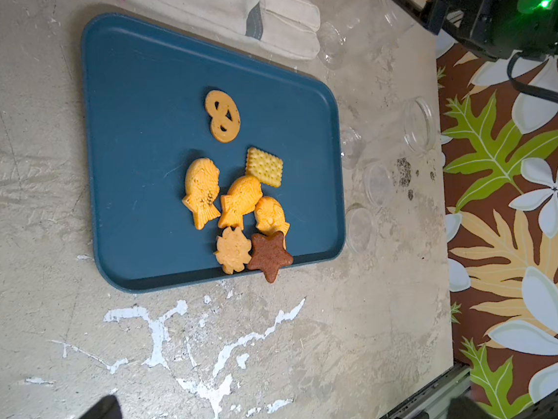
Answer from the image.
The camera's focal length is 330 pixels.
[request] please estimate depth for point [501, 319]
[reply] Around 659 millimeters.
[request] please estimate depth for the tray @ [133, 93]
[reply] Around 299 millimeters.
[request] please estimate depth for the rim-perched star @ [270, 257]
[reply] Around 350 millimeters.
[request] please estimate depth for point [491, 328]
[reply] Around 673 millimeters.
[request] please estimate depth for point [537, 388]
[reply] Around 607 millimeters.
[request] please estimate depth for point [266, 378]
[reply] Around 367 millimeters.
